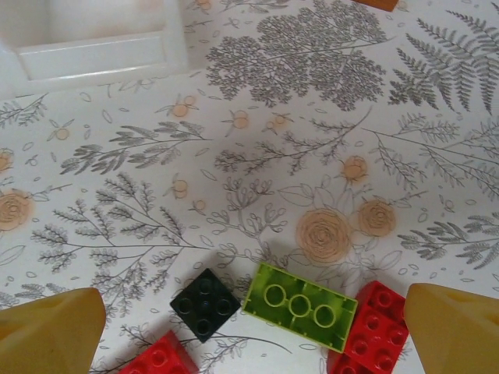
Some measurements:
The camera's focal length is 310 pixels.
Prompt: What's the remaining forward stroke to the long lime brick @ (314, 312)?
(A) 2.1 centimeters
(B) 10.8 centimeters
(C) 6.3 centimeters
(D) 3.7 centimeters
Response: (C) 6.3 centimeters

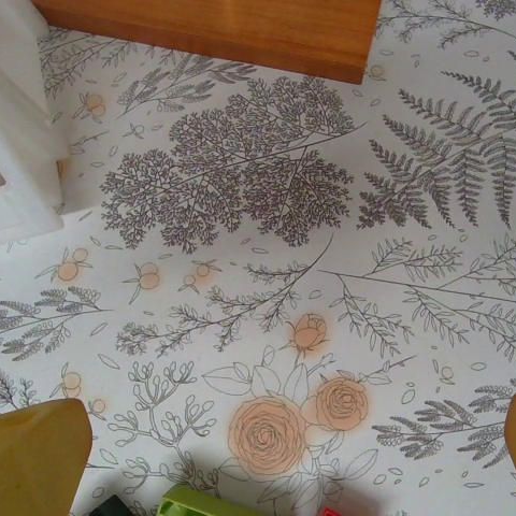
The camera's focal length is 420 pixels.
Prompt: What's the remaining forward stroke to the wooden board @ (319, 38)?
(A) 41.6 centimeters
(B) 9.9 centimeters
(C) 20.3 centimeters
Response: (C) 20.3 centimeters

